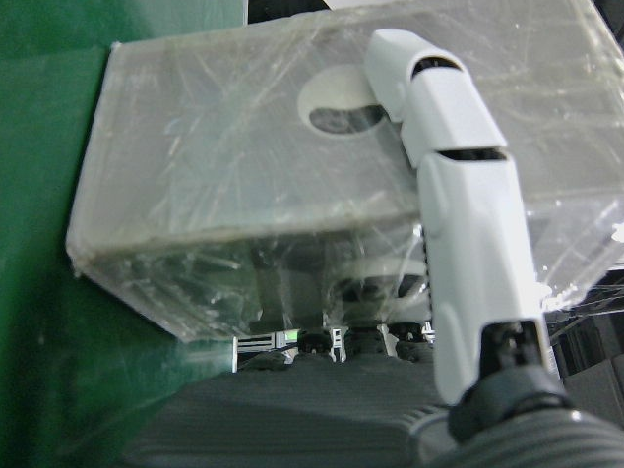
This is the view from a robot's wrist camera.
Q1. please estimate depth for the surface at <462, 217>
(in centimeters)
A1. 7.9

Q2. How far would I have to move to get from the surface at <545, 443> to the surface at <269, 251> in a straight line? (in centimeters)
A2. 6.5

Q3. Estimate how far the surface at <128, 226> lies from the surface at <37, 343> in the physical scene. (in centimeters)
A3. 3.1

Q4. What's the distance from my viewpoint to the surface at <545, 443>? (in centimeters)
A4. 6.1

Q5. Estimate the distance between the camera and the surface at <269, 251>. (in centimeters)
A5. 10.5

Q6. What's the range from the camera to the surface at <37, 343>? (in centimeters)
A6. 9.6

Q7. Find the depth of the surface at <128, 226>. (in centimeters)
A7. 10.0

